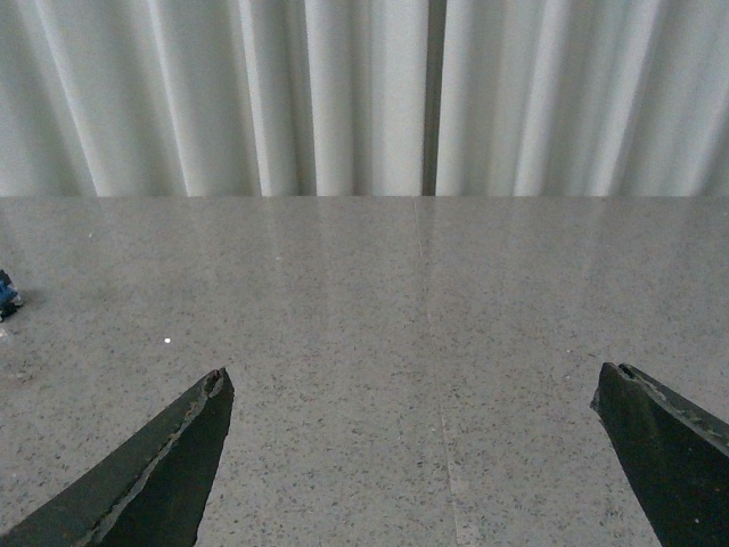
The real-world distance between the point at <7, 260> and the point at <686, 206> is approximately 0.859 metres.
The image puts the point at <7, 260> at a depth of 0.500 metres.
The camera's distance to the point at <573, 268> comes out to 0.476 metres.
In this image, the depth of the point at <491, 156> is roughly 0.668 metres.
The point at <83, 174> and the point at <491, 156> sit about 0.622 metres from each other.
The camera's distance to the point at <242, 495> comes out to 0.253 metres.
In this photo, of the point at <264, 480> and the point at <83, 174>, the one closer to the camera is the point at <264, 480>.
